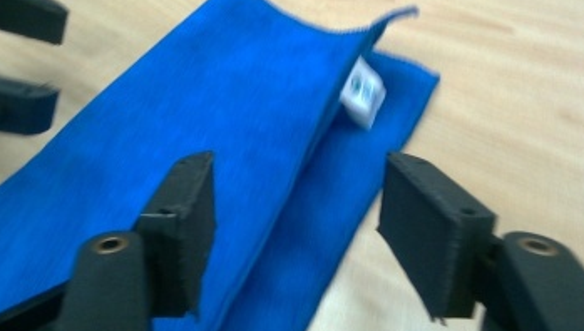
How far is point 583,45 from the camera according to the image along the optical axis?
0.674 feet

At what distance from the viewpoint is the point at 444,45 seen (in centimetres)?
21.3

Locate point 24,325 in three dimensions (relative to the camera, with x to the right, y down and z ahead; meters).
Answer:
(-0.044, 0.026, 0.057)

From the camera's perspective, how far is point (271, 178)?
165mm

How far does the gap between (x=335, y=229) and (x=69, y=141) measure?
0.457ft

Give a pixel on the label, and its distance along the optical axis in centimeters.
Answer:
[362, 92], 16.3 centimeters

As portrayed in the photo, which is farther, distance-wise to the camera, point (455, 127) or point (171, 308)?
point (455, 127)

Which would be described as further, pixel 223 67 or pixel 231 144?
pixel 223 67

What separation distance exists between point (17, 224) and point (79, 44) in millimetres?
136

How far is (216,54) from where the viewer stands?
0.21 metres

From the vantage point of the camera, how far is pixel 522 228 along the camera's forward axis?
0.498ft

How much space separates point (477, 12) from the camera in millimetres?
226

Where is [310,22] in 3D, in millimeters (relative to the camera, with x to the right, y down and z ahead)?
(11, -92, 232)

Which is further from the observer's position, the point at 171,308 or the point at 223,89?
the point at 223,89

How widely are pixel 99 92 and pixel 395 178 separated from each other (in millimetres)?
189

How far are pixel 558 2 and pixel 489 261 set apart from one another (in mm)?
230

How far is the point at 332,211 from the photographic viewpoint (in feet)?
0.52

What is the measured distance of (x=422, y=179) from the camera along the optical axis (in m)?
0.09

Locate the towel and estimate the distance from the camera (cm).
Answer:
[231,122], 18.5 cm
